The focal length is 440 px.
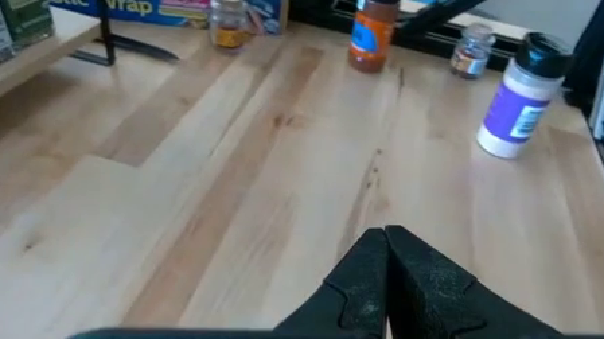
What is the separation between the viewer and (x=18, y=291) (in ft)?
0.877

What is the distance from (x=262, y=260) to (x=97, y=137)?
0.182m

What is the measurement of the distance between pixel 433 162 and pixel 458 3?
0.771ft

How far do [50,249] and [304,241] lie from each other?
164mm

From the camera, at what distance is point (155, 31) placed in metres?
0.517

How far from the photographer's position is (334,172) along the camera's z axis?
0.370 m

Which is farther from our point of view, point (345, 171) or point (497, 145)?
point (497, 145)

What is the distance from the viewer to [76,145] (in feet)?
1.188

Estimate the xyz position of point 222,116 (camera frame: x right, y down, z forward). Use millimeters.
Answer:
(-72, -49, 412)

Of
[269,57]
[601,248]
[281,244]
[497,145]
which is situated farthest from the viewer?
[269,57]

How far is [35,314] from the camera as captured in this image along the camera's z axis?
0.846 feet

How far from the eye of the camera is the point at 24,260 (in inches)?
11.13

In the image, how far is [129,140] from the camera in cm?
37.4

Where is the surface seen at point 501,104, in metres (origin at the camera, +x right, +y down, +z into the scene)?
(0.186, -0.061, 0.391)

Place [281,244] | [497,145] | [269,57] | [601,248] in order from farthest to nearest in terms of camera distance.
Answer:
[269,57], [497,145], [601,248], [281,244]

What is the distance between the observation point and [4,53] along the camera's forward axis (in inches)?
13.96

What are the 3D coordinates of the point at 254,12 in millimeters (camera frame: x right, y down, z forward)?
(-55, -185, 521)

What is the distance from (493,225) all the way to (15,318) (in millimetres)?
330

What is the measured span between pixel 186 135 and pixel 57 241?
0.133 meters

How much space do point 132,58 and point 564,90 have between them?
51.4cm

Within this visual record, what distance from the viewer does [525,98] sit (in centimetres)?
36.9

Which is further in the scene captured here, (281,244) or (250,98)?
(250,98)
